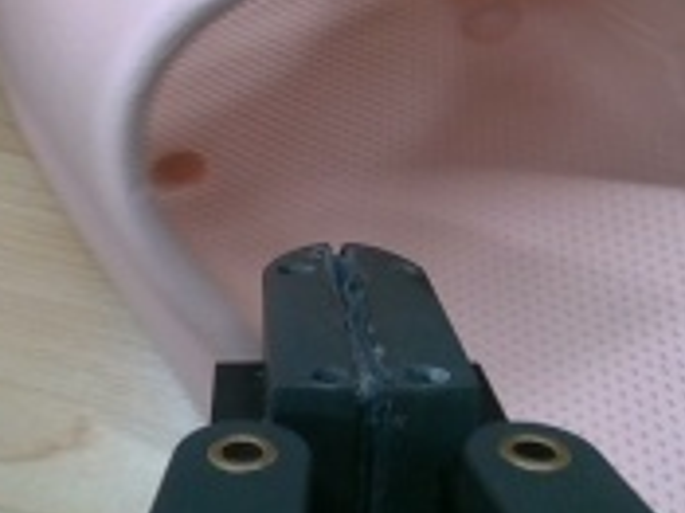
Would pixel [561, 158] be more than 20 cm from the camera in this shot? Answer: nope
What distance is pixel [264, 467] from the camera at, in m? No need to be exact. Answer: about 0.07 m
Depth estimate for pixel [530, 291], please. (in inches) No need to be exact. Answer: about 6 in
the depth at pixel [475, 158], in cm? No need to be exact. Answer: about 17 cm
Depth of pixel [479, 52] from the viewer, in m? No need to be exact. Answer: about 0.17 m
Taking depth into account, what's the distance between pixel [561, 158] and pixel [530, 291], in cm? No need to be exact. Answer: about 3 cm
